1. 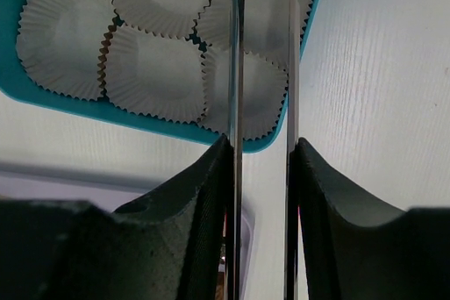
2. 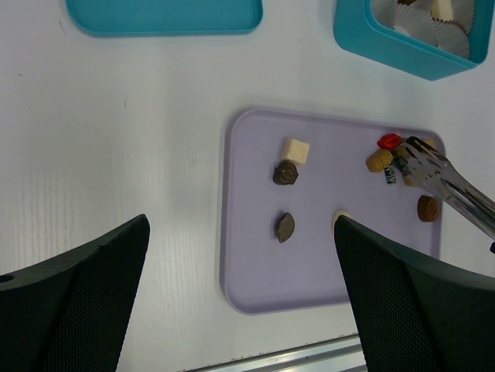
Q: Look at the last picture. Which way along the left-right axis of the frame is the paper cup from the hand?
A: right
